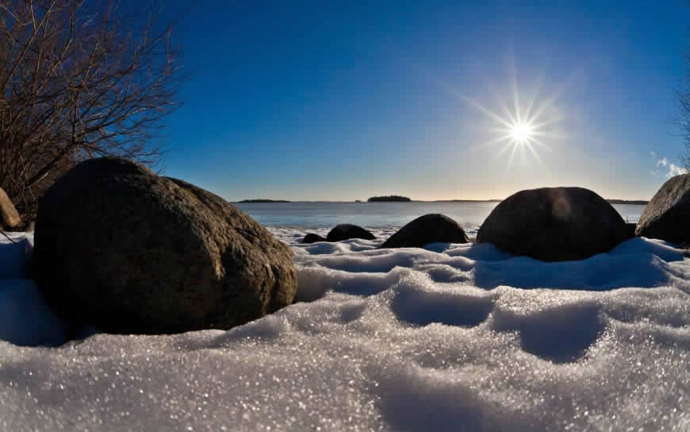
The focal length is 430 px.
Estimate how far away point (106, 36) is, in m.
2.829
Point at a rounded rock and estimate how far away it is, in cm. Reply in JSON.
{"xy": [153, 252], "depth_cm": 157.5}
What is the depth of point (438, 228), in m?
3.441
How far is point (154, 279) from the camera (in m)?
1.560
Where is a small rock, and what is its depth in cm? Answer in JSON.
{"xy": [427, 233], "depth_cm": 339.8}
